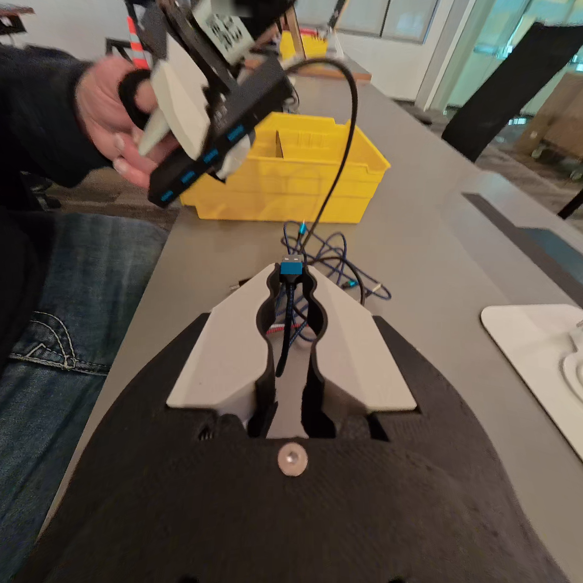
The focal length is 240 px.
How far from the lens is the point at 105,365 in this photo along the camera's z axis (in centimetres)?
26.4

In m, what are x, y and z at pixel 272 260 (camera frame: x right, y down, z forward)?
(-0.027, -0.044, 0.342)

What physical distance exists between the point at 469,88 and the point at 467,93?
68 millimetres

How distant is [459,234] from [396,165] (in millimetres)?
301

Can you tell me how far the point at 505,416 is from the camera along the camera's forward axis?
230mm

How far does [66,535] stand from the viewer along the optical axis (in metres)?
0.043

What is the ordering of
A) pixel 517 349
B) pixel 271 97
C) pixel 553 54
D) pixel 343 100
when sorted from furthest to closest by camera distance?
pixel 343 100 > pixel 553 54 > pixel 517 349 > pixel 271 97

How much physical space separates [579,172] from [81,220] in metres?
4.165

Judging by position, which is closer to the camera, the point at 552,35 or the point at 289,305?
the point at 289,305

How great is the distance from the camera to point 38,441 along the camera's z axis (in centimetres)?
21.1

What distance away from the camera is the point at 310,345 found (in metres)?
0.259

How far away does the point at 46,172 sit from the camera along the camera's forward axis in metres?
0.273

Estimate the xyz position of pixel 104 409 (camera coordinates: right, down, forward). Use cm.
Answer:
(-15.3, 9.6, 20.0)

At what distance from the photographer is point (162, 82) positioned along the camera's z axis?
0.135m

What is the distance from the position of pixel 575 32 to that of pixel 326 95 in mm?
799

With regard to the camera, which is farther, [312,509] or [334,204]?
[334,204]

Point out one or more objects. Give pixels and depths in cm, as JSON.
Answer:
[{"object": "blue USB plug", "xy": [291, 267], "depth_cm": 14.0}, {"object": "hub", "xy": [217, 148], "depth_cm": 14.0}, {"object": "yellow bin", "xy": [284, 179], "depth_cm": 34.2}]

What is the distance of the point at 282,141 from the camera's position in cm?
48.2
